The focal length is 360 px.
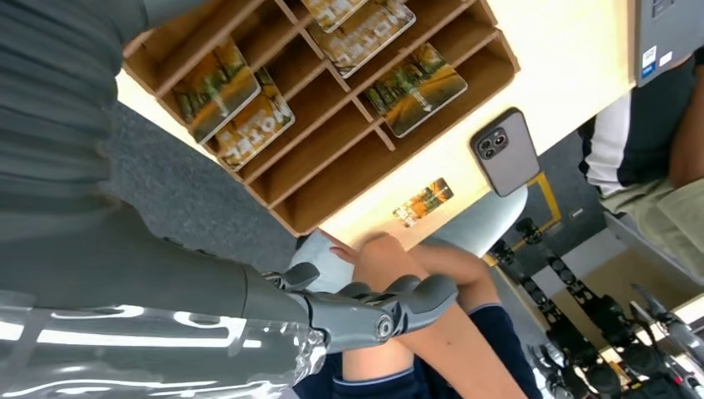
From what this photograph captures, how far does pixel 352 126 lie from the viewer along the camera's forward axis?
0.253 m

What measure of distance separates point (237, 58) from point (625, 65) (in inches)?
19.62

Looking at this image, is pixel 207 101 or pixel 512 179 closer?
pixel 207 101

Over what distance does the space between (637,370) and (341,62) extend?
2.044 meters

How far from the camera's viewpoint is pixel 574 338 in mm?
1875

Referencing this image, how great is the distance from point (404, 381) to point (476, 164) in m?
0.322

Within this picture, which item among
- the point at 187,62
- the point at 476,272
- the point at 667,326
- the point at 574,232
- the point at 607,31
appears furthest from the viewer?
the point at 574,232

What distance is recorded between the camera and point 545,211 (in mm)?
2414

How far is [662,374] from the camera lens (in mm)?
1527

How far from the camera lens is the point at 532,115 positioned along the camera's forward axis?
0.473 meters

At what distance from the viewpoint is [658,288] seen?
2611mm

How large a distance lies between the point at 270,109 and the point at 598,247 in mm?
3441

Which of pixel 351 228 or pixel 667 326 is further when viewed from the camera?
pixel 667 326

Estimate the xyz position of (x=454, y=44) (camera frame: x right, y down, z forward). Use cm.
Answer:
(7.0, -10.8, 24.0)

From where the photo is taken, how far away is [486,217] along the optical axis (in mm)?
878

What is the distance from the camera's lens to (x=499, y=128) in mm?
452

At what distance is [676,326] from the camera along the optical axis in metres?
1.639

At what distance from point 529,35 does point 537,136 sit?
166 mm

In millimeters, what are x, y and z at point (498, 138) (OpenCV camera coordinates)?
(192, -85, 463)

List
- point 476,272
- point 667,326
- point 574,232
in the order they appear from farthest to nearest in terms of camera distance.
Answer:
point 574,232 > point 667,326 > point 476,272

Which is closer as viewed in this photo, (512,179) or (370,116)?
(370,116)

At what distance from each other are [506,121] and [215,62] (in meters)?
0.355

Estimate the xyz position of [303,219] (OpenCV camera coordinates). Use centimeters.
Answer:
(-3.7, 1.2, 27.8)
